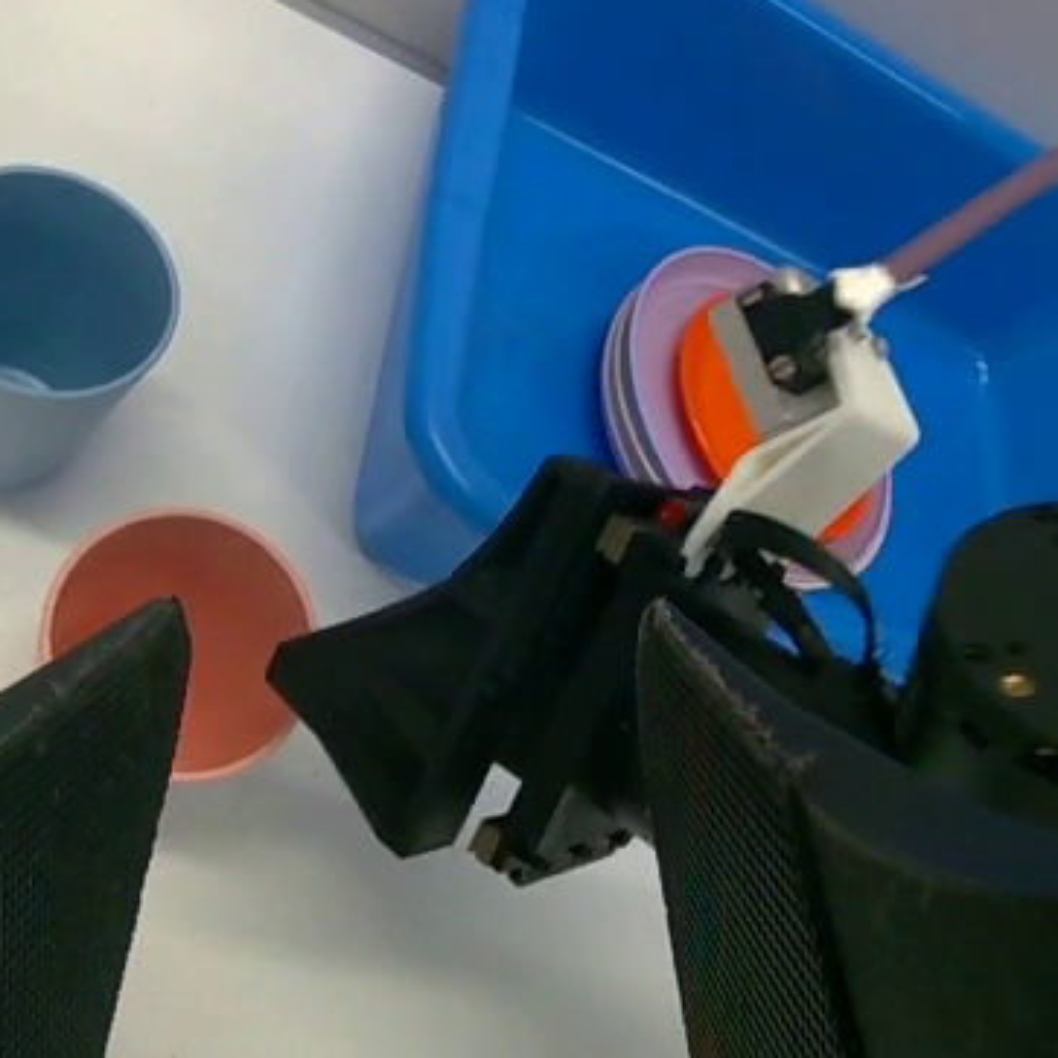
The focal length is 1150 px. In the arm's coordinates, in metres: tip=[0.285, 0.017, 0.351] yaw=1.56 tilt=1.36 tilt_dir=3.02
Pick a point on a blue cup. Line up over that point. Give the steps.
Blue cup: pixel (39, 275)
Going straight down, the gripper lands at: (13, 888)
Offset right in the picture ≈ -0.038 m (measured parallel to the ground, though from here the point appears right of the landing spot)
Offset up in the picture ≈ 0.211 m
Picture right, in the arm's axes = (cos(yaw), sin(yaw)) = (cos(1.56), sin(1.56)) = (0.011, 1.000)
Picture up, in the arm's axes = (-sin(yaw), cos(yaw)) = (-1.000, 0.011)
Move = offset right × picture right + offset up × picture up = -0.038 × (0.011, 1.000) + 0.211 × (-1.000, 0.011) = (-0.211, -0.036) m
Goal = tip + move = (0.285, 0.017) + (-0.211, -0.036) = (0.074, -0.019) m
Length of the move = √((-0.211)² + (-0.036)²) = 0.214 m
Lined up to begin with (within 0.02 m)? 0.214 ≥ 0.02, so no
